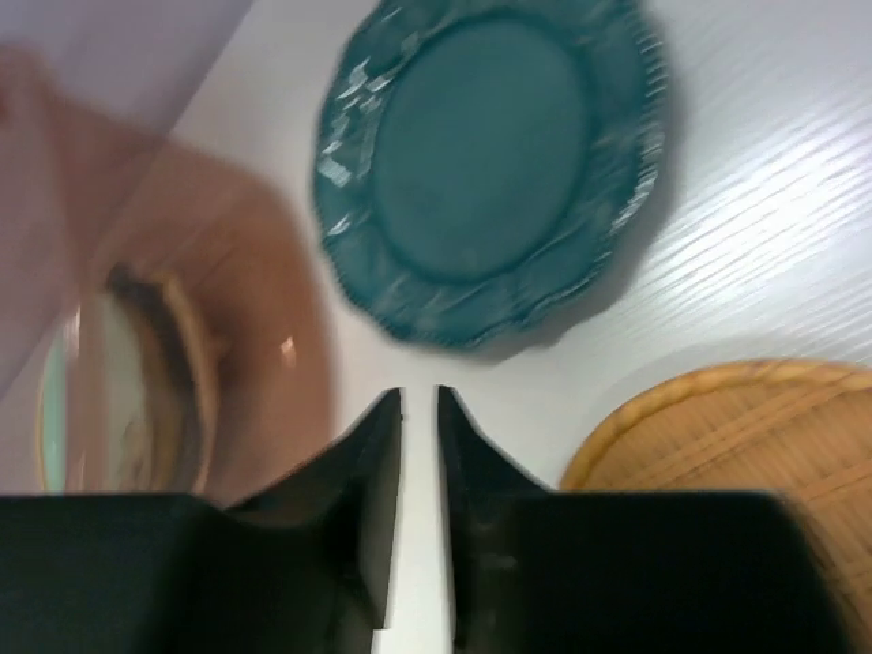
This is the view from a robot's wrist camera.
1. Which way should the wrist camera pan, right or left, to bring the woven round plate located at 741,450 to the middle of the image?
Right.
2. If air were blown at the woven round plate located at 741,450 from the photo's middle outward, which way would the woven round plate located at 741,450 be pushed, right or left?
Right.
